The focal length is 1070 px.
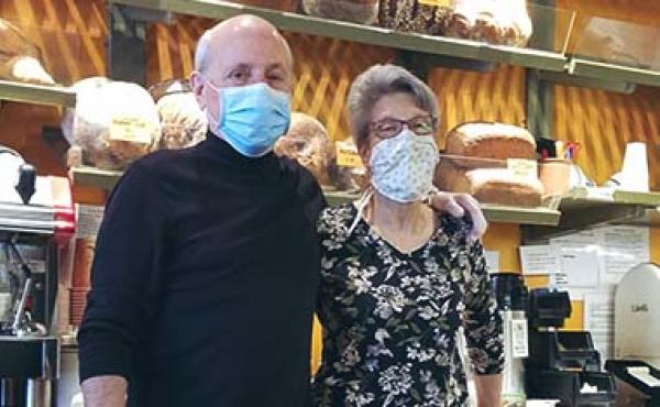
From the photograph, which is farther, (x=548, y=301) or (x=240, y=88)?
(x=548, y=301)

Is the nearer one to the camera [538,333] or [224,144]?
[224,144]

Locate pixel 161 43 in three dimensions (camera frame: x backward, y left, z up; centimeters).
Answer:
(-306, 48, 46)

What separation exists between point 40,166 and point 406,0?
1114mm

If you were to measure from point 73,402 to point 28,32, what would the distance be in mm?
916

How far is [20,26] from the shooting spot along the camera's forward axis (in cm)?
266

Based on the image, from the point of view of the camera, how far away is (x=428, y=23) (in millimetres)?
3086

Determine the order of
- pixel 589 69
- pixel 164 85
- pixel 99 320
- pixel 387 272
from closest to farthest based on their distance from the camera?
pixel 99 320
pixel 387 272
pixel 164 85
pixel 589 69

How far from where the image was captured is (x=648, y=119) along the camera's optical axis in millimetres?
4004

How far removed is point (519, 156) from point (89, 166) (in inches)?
52.0

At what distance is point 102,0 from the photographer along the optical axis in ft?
9.65

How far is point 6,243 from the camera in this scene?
7.95 feet

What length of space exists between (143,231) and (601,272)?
231 cm

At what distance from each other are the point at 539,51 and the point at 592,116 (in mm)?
654

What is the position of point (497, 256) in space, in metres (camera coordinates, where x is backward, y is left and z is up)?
(-3.60, -0.57, -0.18)

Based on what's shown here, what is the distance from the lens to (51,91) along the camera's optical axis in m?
2.55

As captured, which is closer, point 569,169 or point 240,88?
point 240,88

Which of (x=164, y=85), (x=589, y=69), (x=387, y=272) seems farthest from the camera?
(x=589, y=69)

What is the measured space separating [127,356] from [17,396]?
0.59 metres

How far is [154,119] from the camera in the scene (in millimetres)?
2609

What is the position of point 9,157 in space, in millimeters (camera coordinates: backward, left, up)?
(-2416, 726, 103)

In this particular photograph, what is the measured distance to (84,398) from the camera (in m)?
1.85

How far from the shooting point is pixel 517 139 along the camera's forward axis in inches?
127
